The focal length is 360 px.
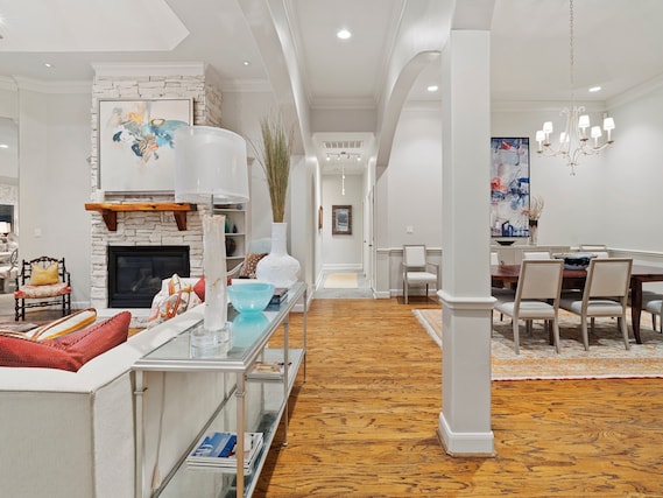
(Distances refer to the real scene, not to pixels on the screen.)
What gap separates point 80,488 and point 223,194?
40.1 inches

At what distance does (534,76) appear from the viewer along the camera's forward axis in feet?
17.5

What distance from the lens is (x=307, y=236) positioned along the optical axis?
566cm

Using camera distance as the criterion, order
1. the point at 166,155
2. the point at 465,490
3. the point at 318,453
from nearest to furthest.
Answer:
the point at 465,490, the point at 318,453, the point at 166,155

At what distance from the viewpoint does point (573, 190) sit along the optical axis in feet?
21.0

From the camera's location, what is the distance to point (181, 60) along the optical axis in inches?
195

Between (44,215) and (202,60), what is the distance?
11.2ft

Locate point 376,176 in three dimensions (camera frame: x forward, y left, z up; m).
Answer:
(6.38, -0.82, 1.30)

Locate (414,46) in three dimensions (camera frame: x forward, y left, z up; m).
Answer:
(2.86, -0.67, 1.64)

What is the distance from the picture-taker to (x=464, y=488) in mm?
1697

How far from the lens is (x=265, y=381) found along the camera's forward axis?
2266mm

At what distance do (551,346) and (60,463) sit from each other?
4015 millimetres

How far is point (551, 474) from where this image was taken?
5.83 feet

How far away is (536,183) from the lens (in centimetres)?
643

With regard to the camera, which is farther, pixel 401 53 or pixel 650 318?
pixel 650 318

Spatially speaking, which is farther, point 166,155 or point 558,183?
point 558,183

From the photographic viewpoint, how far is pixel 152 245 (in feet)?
17.3

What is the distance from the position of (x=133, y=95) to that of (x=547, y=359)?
608 centimetres

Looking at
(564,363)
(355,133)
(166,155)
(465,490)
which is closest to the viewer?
(465,490)

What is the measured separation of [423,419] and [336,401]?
2.05 ft

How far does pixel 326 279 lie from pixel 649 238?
6454 mm

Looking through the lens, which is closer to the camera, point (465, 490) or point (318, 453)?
point (465, 490)

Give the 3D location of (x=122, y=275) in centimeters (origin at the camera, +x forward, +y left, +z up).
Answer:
(532, 302, -39)
